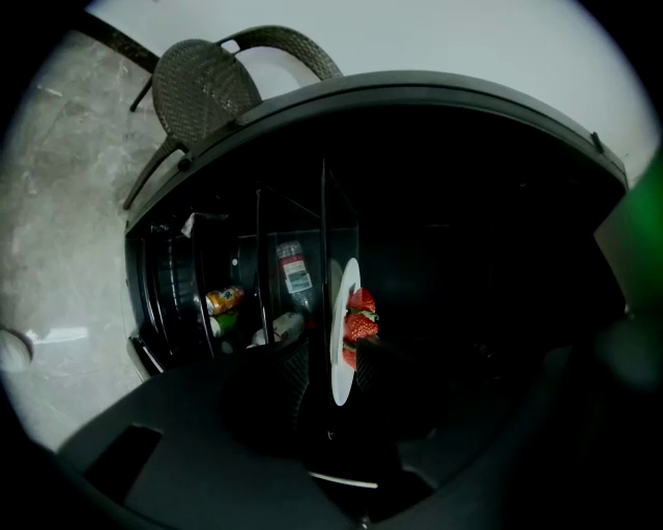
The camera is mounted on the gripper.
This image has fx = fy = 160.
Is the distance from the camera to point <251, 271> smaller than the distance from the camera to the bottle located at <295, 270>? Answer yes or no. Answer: No.
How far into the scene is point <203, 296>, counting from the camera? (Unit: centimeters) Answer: Roughly 20.1 centimeters.
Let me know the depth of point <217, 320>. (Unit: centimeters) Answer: Roughly 34.9 centimeters.
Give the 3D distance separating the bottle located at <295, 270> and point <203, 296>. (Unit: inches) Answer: Roughly 8.3 inches.
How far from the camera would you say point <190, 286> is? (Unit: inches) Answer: Roughly 14.8 inches.
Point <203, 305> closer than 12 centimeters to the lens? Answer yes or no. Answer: No.
